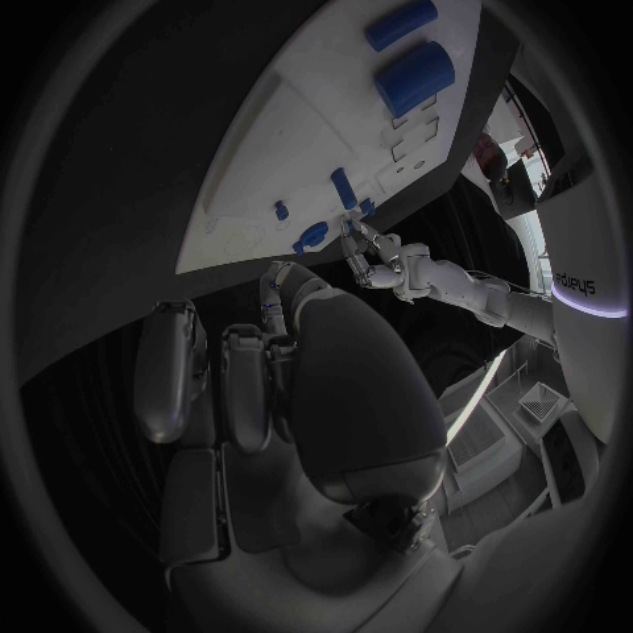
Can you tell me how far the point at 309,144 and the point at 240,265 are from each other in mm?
229

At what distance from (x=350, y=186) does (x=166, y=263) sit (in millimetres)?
226

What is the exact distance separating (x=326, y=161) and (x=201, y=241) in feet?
0.503

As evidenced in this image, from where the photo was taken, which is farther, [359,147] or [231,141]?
[359,147]

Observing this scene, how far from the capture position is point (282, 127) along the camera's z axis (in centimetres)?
9.5

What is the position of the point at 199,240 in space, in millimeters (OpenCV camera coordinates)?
(-126, -68, 171)

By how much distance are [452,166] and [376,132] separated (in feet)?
1.271

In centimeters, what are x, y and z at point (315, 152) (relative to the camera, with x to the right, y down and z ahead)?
(0.4, -11.6, 13.2)

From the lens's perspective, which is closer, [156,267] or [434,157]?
[156,267]

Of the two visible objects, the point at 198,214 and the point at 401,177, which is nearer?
the point at 198,214

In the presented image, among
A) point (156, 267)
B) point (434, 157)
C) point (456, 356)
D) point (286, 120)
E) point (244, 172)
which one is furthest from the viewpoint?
point (456, 356)

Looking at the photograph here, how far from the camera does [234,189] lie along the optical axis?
122 millimetres

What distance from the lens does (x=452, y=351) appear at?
1056 millimetres

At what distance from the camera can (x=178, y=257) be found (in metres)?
0.175

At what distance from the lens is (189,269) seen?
0.671 ft

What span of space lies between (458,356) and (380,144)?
1429mm

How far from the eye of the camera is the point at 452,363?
3.517 ft

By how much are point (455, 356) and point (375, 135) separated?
1423 millimetres

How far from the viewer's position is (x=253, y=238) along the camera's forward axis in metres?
0.241

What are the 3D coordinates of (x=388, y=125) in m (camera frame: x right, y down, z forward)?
(0.086, -0.171, 0.146)

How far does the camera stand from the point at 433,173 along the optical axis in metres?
0.324

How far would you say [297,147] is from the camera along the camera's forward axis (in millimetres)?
117

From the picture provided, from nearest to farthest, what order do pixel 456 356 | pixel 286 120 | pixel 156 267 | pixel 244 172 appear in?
1. pixel 286 120
2. pixel 244 172
3. pixel 156 267
4. pixel 456 356
